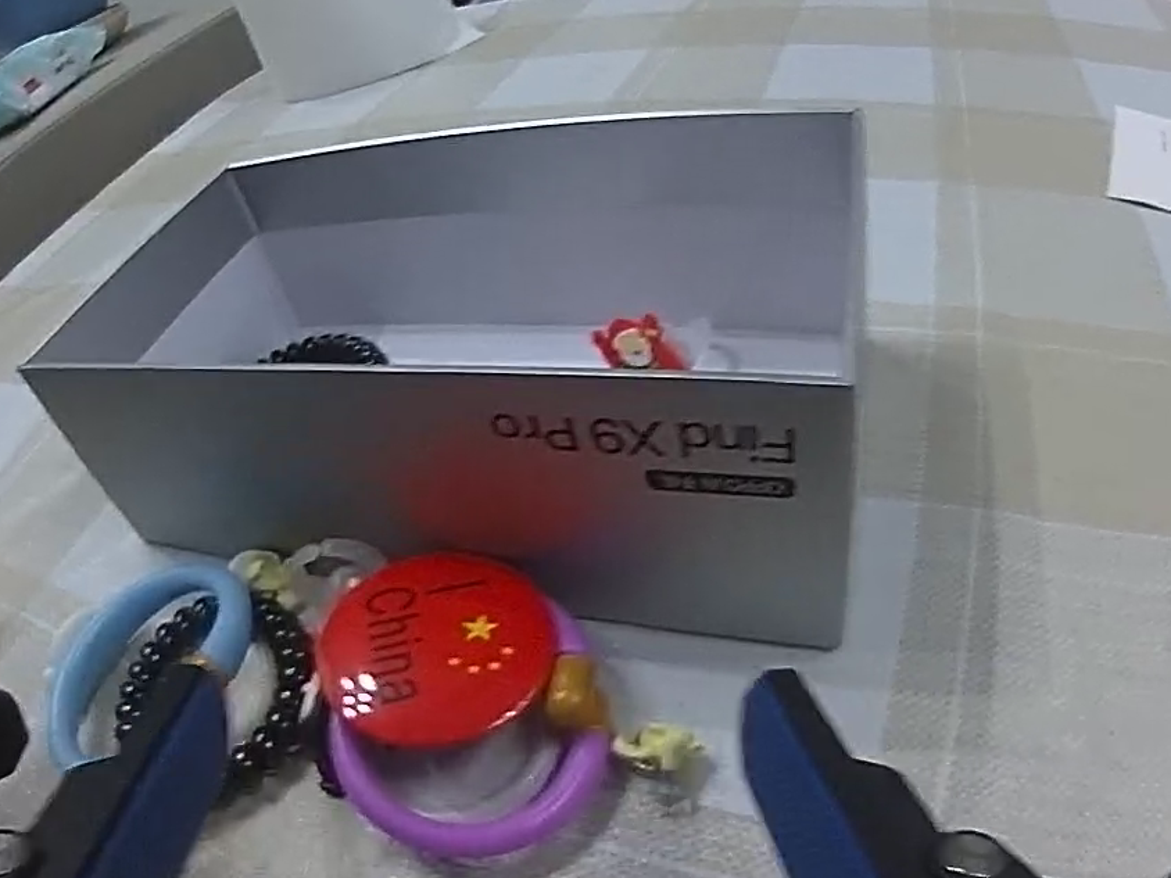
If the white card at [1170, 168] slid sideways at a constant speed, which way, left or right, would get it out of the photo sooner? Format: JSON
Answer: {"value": "right"}
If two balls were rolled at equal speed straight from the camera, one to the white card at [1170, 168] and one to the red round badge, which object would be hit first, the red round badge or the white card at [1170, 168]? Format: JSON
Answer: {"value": "the red round badge"}
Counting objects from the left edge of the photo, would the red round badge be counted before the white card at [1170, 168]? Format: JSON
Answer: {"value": "yes"}
